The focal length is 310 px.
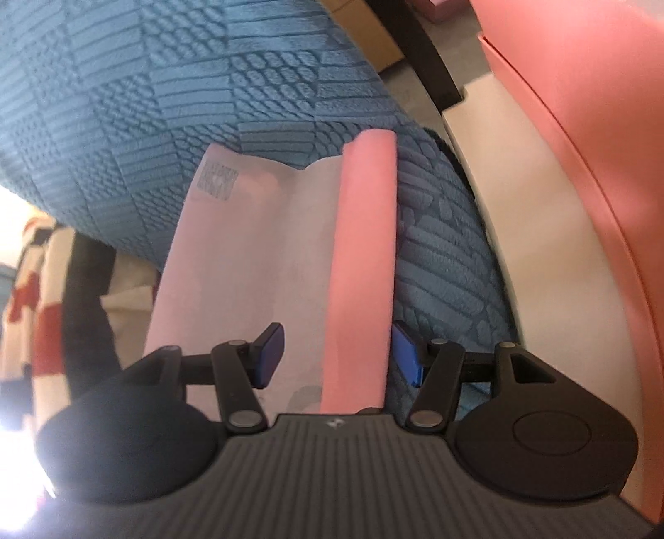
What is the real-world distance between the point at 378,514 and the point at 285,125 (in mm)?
211

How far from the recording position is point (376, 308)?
15.5 centimetres

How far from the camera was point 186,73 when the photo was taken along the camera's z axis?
0.150m

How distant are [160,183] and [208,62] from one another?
125mm

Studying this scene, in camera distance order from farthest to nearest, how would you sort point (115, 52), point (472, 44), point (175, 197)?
point (472, 44) > point (175, 197) > point (115, 52)

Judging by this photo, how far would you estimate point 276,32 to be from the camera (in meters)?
0.135

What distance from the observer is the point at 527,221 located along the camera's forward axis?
0.155 m

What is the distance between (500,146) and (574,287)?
0.101 m

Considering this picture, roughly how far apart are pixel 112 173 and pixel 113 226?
0.256ft

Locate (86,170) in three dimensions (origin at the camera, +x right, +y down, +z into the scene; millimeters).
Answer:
(-223, -79, 197)

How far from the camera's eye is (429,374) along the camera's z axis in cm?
7.4

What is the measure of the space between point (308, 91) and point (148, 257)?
10.83 inches

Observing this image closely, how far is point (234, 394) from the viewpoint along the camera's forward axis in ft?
0.214

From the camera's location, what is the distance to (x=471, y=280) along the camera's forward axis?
0.150m

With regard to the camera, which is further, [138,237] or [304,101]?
[138,237]

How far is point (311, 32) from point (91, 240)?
345mm

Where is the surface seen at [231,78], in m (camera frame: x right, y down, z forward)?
(-0.065, -0.111, 0.158)

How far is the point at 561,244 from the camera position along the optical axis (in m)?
0.141

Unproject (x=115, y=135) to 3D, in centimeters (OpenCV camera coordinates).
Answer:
(-17.1, -9.6, 17.8)

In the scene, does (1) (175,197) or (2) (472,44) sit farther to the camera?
(2) (472,44)

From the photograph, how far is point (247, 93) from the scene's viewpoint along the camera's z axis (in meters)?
0.170

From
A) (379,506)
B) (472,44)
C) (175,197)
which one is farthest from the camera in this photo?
(472,44)

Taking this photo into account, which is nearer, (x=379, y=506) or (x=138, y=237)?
(x=379, y=506)
